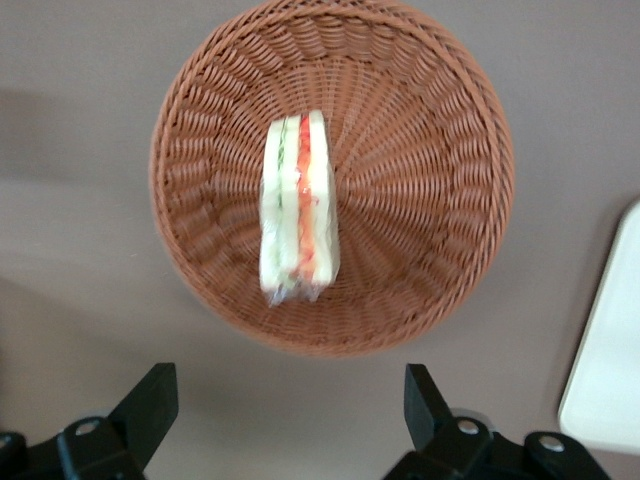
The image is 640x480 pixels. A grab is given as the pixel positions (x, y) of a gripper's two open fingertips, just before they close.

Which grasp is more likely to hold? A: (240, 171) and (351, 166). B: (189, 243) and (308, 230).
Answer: A

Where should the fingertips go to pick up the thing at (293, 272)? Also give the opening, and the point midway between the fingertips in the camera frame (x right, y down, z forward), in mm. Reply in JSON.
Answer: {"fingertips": [[247, 188], [344, 184]], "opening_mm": 74, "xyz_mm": [-21, -44, 292]}

